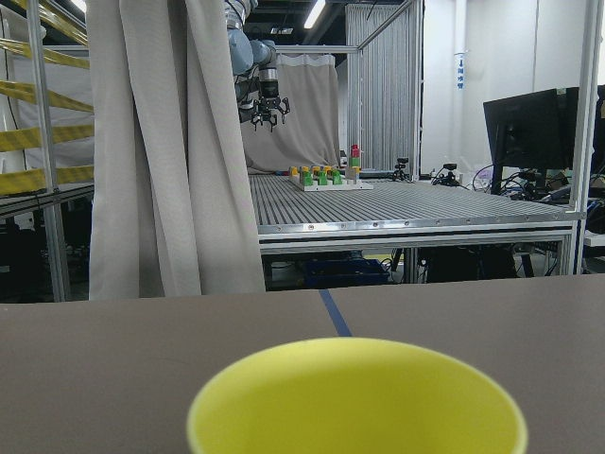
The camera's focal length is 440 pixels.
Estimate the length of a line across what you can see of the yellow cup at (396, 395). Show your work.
Real size ~ 8.1 cm
Opposite edges: (197, 395), (509, 395)
Size in pixels = 509 - 197 = 312 px
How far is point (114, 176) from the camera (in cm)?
92.5
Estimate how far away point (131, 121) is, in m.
0.93
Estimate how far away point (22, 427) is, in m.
0.24
